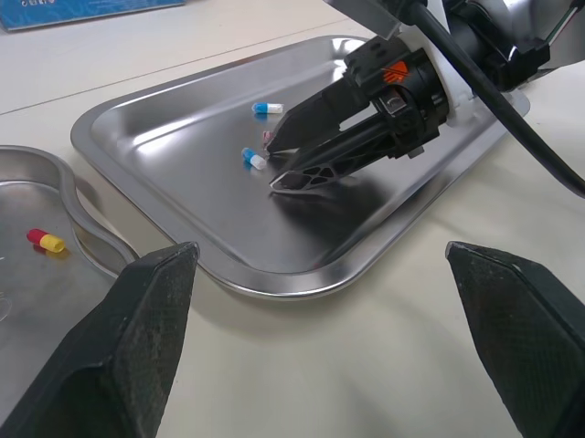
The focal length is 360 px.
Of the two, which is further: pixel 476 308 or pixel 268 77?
pixel 268 77

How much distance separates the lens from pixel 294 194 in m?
0.212

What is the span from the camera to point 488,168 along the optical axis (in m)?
0.247

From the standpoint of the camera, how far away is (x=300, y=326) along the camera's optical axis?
0.147 meters

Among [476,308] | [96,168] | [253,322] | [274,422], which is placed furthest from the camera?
[96,168]

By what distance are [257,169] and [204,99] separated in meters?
0.090

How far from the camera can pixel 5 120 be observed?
25.1 centimetres

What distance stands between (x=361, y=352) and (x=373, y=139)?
0.338ft

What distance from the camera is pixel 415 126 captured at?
175mm

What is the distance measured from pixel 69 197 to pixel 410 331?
0.166 meters

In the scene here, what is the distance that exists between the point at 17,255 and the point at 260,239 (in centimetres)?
10.9

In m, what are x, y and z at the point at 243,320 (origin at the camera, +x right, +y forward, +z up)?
(-0.021, 0.146, -0.042)

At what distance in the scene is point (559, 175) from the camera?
12.1cm

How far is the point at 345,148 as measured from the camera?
0.187 meters

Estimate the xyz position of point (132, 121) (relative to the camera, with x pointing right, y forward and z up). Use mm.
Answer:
(-107, 234, 62)

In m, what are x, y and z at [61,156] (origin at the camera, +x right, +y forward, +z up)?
(-0.147, 0.225, 0.038)

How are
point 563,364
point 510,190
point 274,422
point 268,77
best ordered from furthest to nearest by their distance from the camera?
point 268,77, point 510,190, point 274,422, point 563,364

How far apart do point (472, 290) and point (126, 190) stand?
0.499ft

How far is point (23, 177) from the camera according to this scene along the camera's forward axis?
0.620ft

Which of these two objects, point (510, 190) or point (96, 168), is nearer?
point (96, 168)

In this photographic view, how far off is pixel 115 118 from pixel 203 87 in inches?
2.97

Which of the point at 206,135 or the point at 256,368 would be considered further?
the point at 206,135

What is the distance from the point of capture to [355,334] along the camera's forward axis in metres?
0.147
